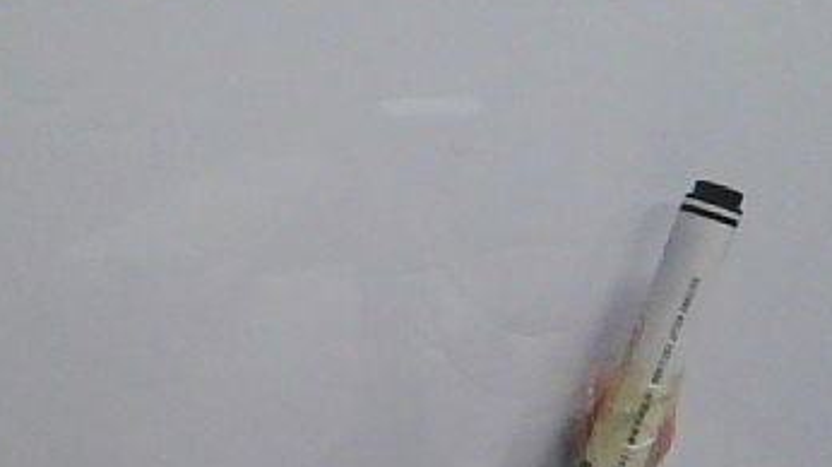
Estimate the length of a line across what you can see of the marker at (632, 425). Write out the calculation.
True size ≈ 1.7 cm
Edge pixels: (597, 414), (657, 434)
Apparent size = sqrt((657 - 597)^2 + (434 - 414)^2) = 63 px
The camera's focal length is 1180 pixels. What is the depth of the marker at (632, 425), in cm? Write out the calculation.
Distance from the camera = focal length * true size / apparent size = 1180 * 1.7 / 63 = 31.8 cm
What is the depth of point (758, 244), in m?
0.337
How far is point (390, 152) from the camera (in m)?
0.292
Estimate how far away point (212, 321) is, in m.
0.287
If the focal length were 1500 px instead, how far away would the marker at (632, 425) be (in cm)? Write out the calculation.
Distance from the camera = focal length * true size / apparent size = 1500 * 1.7 / 63 = 40.5 cm
